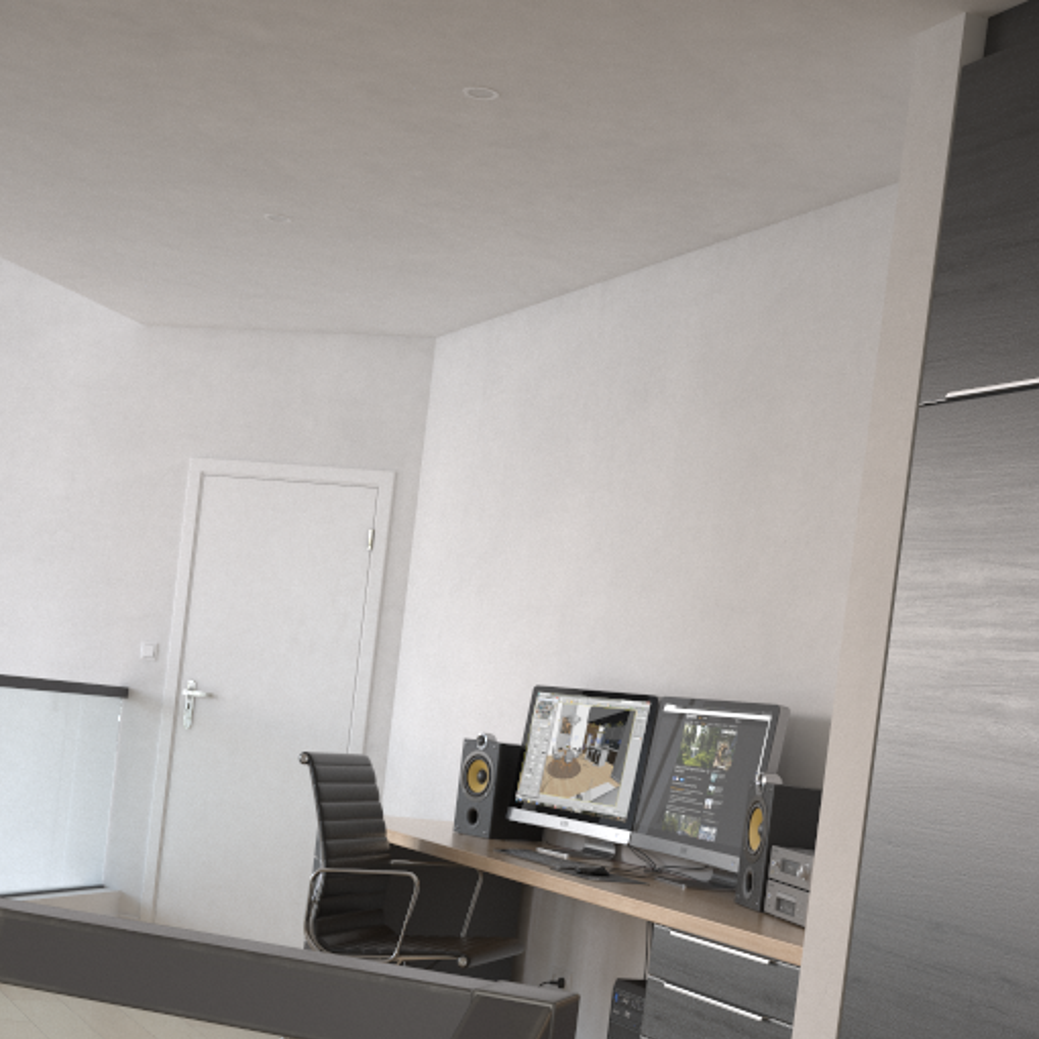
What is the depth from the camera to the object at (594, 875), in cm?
510.0
